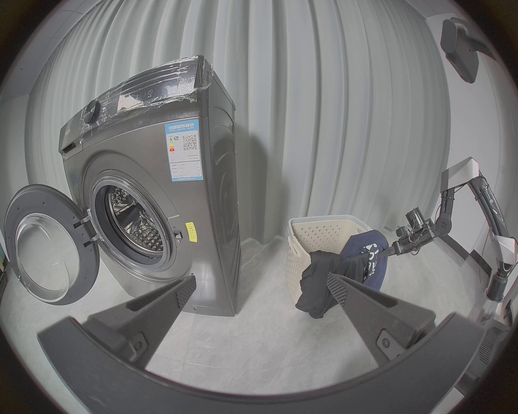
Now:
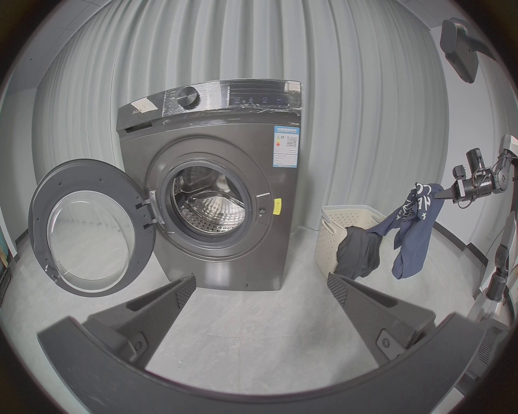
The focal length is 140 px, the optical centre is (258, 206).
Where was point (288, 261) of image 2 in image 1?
[254, 279]
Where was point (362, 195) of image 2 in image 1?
[349, 201]
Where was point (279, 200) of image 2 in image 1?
[191, 224]
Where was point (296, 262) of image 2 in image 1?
[262, 282]
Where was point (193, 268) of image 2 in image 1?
[143, 288]
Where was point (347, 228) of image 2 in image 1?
[311, 254]
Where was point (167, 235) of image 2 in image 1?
[110, 253]
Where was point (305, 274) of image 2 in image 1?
[270, 297]
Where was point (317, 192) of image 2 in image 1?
[293, 199]
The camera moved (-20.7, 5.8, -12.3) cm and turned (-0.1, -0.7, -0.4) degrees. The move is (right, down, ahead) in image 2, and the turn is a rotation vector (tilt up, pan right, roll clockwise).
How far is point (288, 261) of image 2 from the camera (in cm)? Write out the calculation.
Match in image 1: (254, 279)
Lens distortion: too large to triangulate
Depth by eye ≈ 83.7 cm
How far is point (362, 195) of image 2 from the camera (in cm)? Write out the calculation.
Match in image 1: (349, 201)
Lens distortion: too large to triangulate
Depth by eye ≈ 99.1 cm
